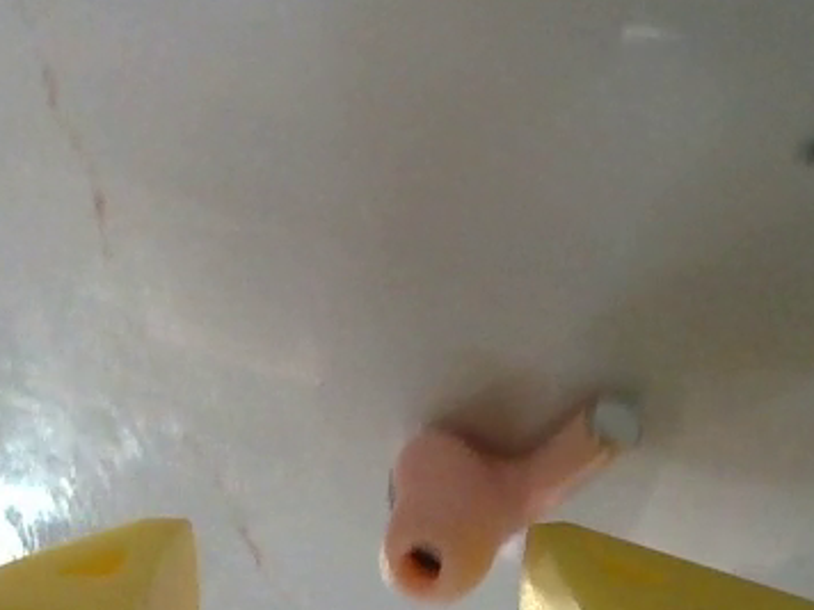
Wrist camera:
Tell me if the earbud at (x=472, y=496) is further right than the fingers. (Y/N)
Y
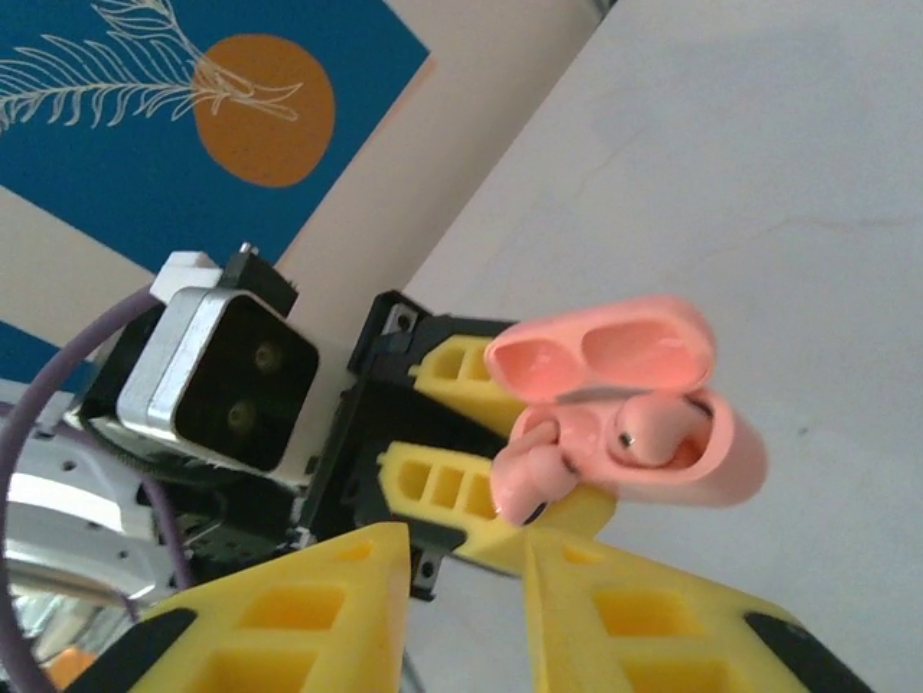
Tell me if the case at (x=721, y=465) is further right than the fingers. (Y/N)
Y
